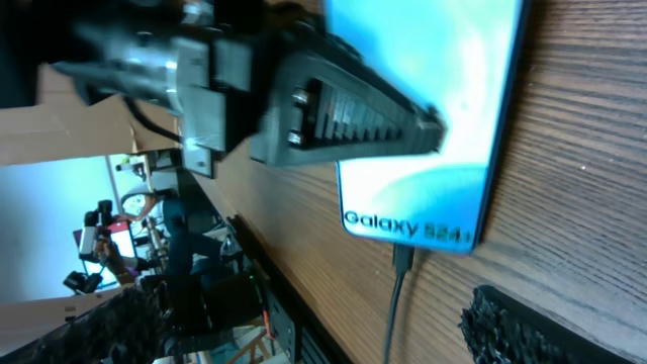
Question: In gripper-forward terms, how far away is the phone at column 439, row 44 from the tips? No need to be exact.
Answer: 7 centimetres

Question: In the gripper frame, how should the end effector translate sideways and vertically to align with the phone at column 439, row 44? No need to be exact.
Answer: right: 5 centimetres, then up: 7 centimetres

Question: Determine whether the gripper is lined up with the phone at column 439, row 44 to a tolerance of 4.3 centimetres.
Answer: no

